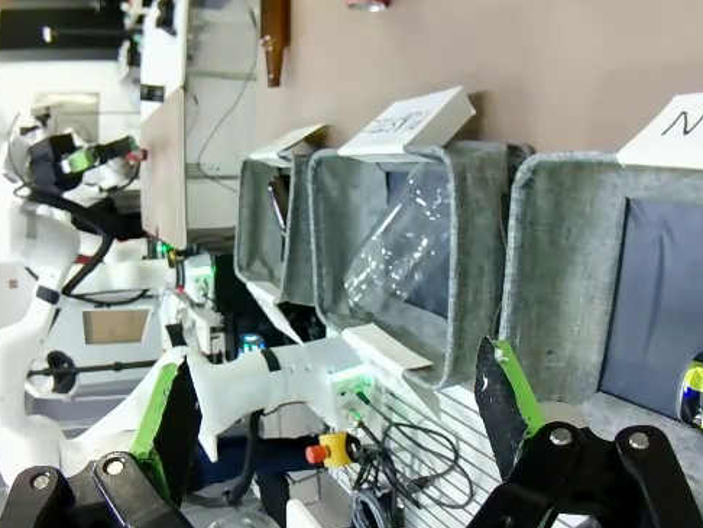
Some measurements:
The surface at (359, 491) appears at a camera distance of one hundred two centimetres.
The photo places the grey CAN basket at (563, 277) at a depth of forty centimetres.
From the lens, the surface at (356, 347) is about sixty centimetres away.
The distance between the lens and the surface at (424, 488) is eighty-eight centimetres.
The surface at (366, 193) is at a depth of sixty-seven centimetres.
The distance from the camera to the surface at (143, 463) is ten centimetres.
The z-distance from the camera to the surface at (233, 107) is two hundred eighty-eight centimetres.
